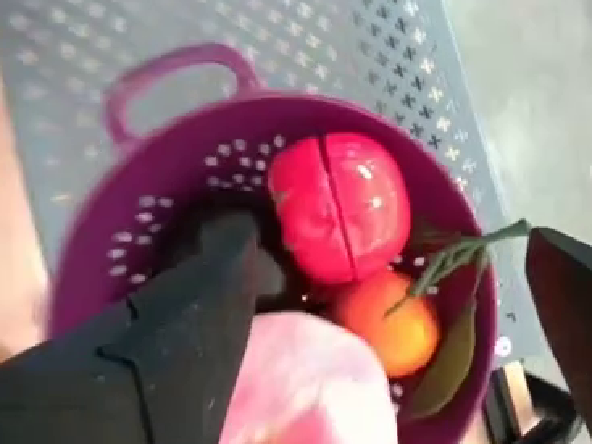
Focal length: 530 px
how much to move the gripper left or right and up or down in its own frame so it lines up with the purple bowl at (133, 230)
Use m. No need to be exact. It's 0.09 m to the left and 0.03 m down.
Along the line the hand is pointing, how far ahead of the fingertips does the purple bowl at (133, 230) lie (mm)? Approx. 66 mm.
